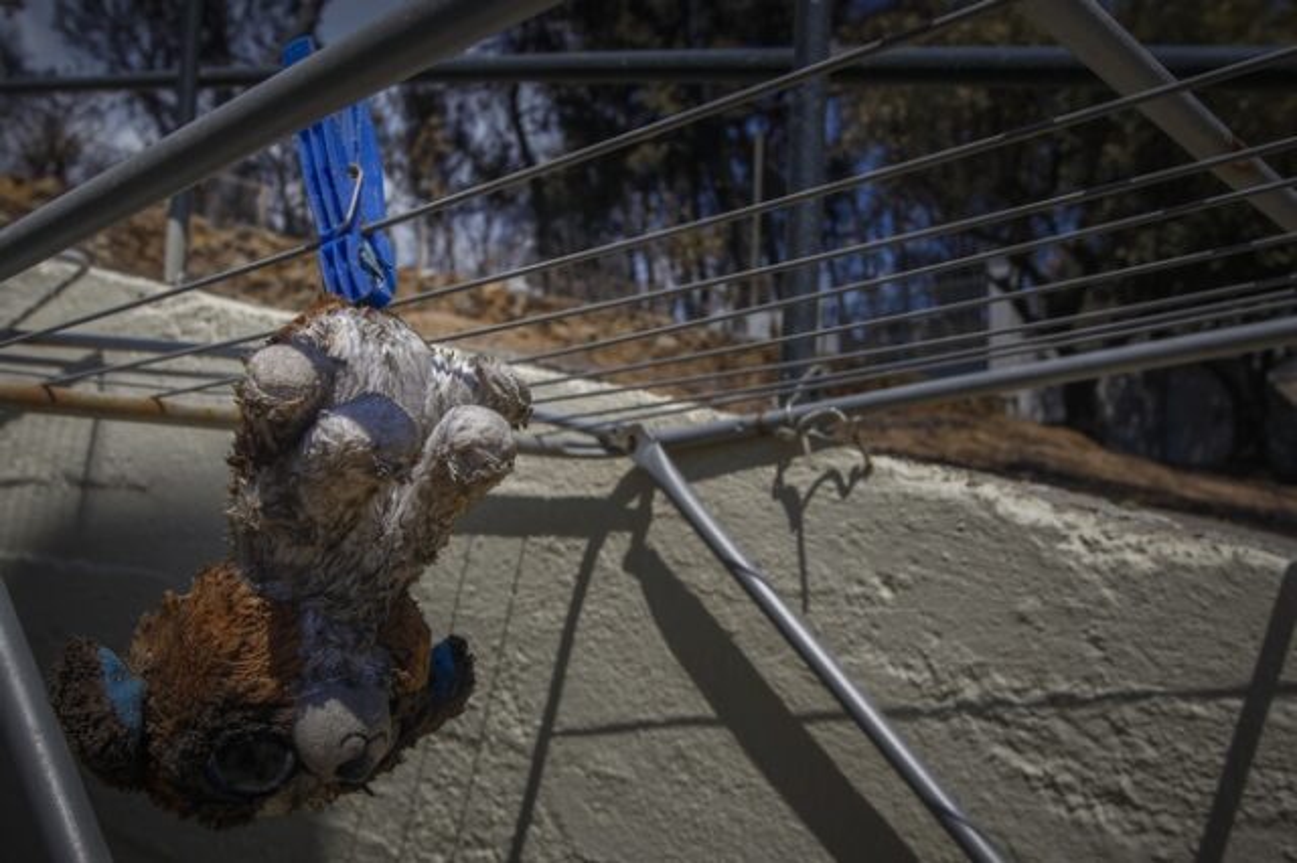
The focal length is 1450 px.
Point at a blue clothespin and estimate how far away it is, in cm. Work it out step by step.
Position in the image: (345, 199)
Endpoints: (309, 37), (369, 304)
Apparent size = √((369 - 309)² + (304 - 37)²) = 274 px
Actual size ≈ 8.1 cm
Distance = focal length · actual size / apparent size = 1450 · 8.1 / 274 = 42.9 cm
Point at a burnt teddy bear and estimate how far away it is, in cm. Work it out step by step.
Position in the image: (309, 580)
Endpoints: (179, 811), (438, 349)
Apparent size = √((438 - 179)² + (811 - 349)²) = 530 px
Actual size ≈ 14.2 cm
Distance = focal length · actual size / apparent size = 1450 · 14.2 / 530 = 38.8 cm
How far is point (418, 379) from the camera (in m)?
0.392
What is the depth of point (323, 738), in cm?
37.2
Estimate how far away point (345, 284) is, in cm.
42.1
